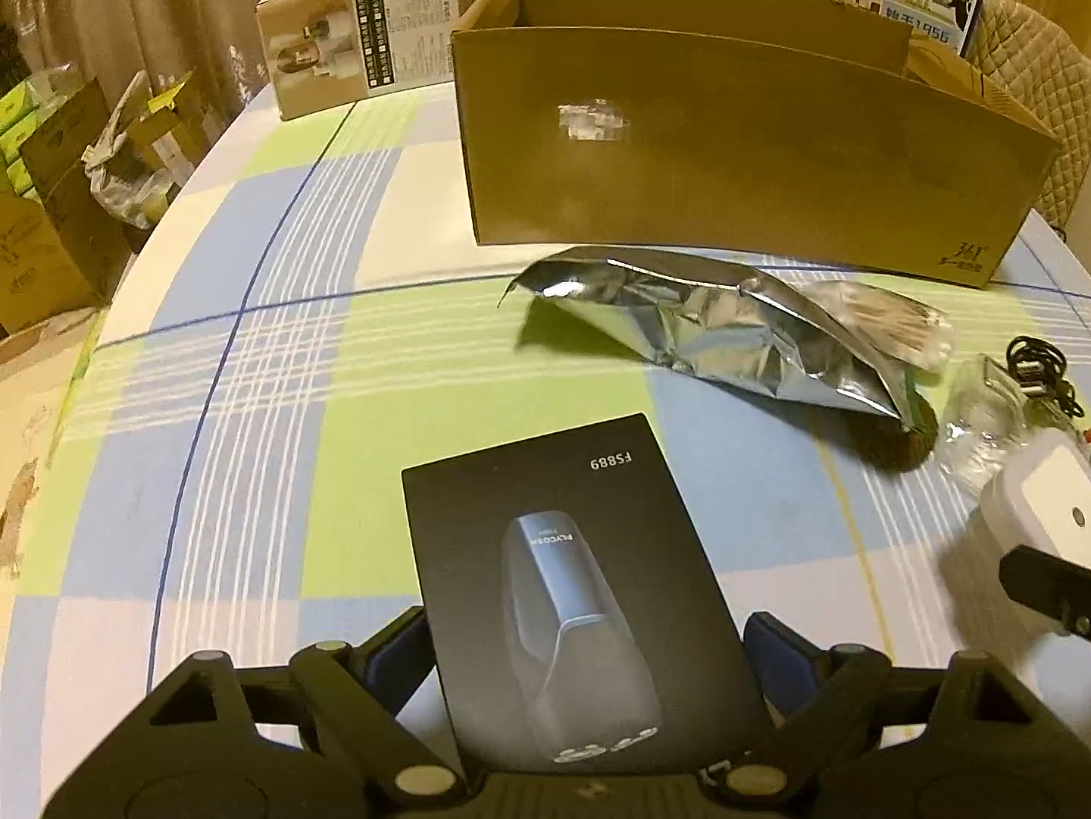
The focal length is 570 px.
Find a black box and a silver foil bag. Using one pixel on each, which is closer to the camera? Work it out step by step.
Black box: at (587, 644), depth: about 13.1 cm
Silver foil bag: at (701, 316), depth: about 21.8 cm
Compare the depths: 13.1 < 21.8
Closer to the camera: black box
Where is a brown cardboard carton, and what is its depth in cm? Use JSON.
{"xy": [797, 128], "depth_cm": 21.9}
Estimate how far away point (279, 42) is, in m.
0.32
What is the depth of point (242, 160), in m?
0.36
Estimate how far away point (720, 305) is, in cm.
20.9
